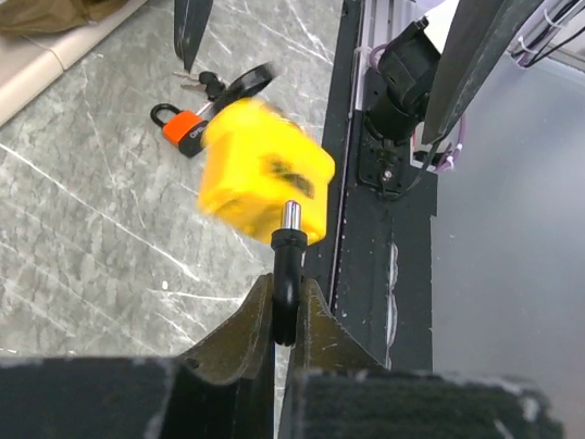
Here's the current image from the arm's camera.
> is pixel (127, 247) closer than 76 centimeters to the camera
Yes
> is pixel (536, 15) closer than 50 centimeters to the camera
No
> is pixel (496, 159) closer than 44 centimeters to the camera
No
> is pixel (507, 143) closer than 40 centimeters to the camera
No
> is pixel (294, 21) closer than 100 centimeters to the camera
Yes
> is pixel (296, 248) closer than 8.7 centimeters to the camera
No
